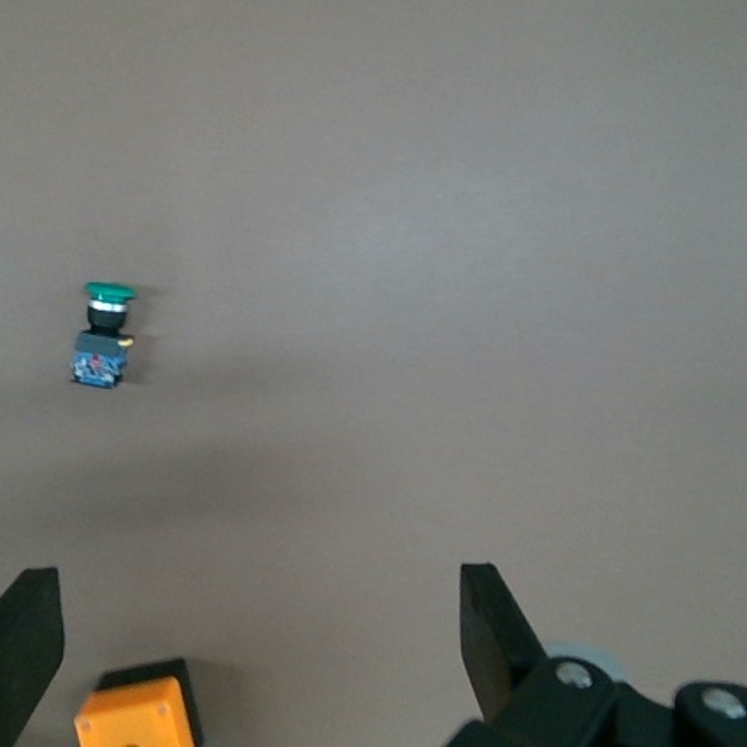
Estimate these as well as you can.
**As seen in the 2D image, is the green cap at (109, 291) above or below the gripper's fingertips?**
above

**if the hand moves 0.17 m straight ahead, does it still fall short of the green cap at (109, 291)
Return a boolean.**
true

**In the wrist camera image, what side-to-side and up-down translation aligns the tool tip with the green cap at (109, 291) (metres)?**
left by 0.136 m and up by 0.046 m

